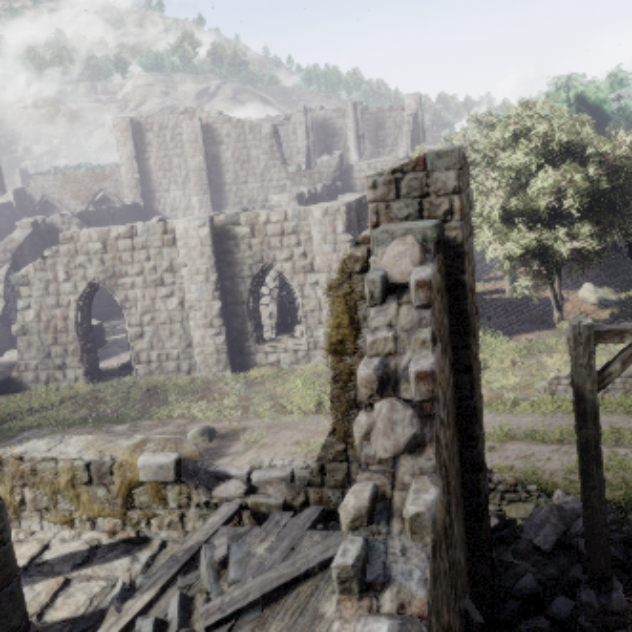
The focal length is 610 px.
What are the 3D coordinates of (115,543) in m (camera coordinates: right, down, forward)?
(-3.01, 3.45, 11.23)

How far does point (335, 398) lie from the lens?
9.60 m

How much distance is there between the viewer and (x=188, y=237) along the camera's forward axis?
22874 millimetres

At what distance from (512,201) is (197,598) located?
1514 cm

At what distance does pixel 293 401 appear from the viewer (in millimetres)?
20370

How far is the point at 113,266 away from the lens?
24.4 m

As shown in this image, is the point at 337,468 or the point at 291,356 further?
the point at 291,356

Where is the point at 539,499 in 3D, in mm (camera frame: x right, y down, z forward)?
(4405, 3501, 12025)

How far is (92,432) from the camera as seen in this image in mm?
20774

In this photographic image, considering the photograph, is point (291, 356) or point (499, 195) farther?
point (291, 356)

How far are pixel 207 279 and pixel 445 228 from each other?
16.0 m

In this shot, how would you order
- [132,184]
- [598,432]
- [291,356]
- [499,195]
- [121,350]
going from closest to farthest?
[598,432]
[499,195]
[291,356]
[121,350]
[132,184]

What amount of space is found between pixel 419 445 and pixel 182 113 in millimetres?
40920

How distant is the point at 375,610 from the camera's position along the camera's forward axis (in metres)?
5.31

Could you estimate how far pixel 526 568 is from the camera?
10.4 m

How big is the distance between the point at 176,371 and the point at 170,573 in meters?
16.0

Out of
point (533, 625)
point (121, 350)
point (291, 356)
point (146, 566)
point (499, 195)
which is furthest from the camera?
point (121, 350)

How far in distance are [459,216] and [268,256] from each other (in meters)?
15.0

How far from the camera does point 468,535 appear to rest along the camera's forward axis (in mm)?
9165

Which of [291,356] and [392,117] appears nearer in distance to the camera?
[291,356]

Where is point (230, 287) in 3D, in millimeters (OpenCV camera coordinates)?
(-2936, -1222, 23355)

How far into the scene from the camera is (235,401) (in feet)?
70.1

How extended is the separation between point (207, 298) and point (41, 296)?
6.70 metres
